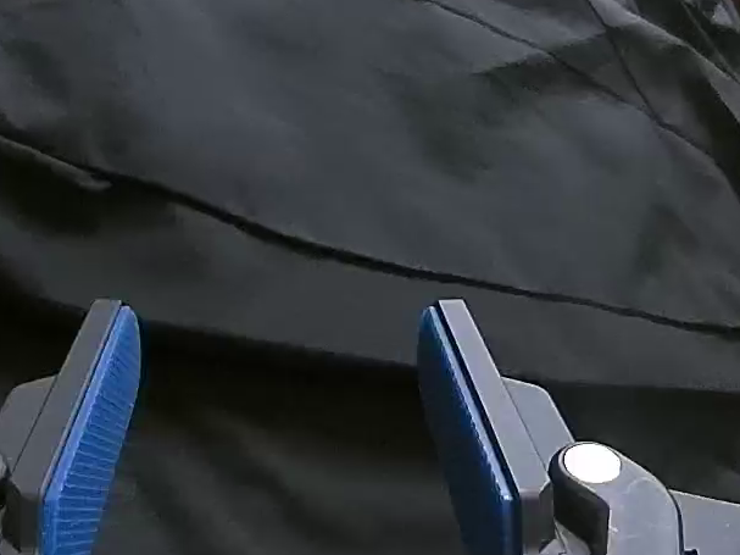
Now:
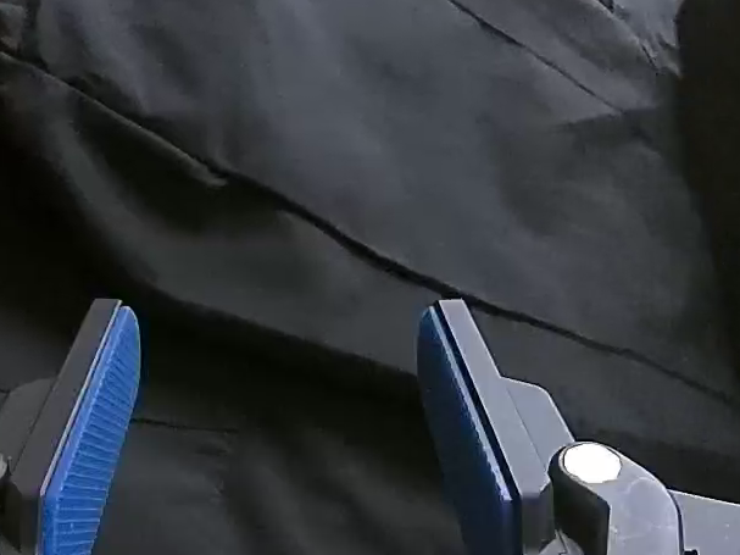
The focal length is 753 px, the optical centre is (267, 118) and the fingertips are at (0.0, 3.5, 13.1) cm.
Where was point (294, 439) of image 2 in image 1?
[199, 426]
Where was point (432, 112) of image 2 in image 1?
[328, 79]
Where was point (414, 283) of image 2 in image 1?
[322, 257]
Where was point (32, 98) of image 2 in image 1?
out of view
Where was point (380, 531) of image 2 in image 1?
[313, 512]
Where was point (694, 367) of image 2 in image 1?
[649, 302]
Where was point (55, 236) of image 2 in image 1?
out of view
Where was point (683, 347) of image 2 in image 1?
[635, 281]
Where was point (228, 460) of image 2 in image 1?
[137, 456]
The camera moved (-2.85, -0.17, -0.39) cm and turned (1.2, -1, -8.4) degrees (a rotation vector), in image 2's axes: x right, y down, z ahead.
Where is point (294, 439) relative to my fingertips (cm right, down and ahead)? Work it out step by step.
Match in image 1: (199, 426)
Lens distortion: too large to triangulate
Estimated depth ≈ 17.1 cm
Right of the camera ≈ 0.6 cm
Down from the camera ≈ 7.8 cm
From the fingertips = (right, down, depth) - fingertips = (0.6, 7.8, 17.1) - (0.0, 3.5, 13.1) = (0.6, 4.3, 4.0) cm
Would the fingertips close on that exact spot? no
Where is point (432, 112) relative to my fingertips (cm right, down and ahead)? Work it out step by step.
Match in image 1: (328, 79)
Lens distortion: small
Corrected for the turn = (328, 79) rotated by (-1.2, 1, 8.4) degrees = (345, 105)
Shift in x = 345 - 432 = -87 px
Pixels from centre = 345 - 267 = 78 px
Depth = (focal length * move right - pixels from centre * move ahead) / shift = (753 * (-2.85) - 78 * (-0.39)) / (-87) = (-2146.05 - (-30.42)) / (-87) = -2115.63 / (-87) = 24.3 cm
Right of the camera = (x - centre x) * depth / focal length = (432 - 267) * 24.3 / 753 = 5.3 cm
Down from the camera = (y - centre y) * depth / focal length = (112 - 118) * 24.3 / 753 = -0.2 cm
From the fingertips = (right, down, depth) - fingertips = (5.3, -0.2, 24.3) - (0.0, 3.5, 13.1) = (5.3, -3.7, 11.2) cm
Would the fingertips close on that exact spot? no
